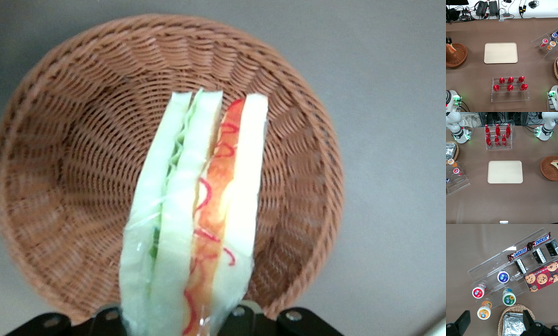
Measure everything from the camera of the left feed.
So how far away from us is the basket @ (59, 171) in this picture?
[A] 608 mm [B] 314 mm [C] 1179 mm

B

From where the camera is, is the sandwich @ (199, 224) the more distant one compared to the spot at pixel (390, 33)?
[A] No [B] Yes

A

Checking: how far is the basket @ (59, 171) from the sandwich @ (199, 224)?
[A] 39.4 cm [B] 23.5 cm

B

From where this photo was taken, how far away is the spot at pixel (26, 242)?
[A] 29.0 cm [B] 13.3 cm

A

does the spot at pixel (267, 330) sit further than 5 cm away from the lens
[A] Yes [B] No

A

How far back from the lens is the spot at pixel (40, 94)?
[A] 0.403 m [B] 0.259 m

B

